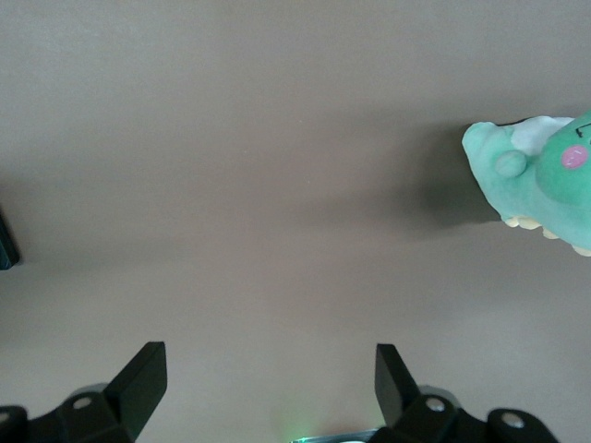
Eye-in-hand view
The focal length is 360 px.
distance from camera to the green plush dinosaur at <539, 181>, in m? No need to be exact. Roughly 0.30 m.
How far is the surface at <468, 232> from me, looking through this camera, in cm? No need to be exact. Approximately 46 cm.
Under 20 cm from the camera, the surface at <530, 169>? no
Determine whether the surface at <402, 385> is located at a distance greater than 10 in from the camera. no
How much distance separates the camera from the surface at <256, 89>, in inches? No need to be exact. 15 in or so.
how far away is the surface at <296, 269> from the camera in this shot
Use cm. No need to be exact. About 46 cm.
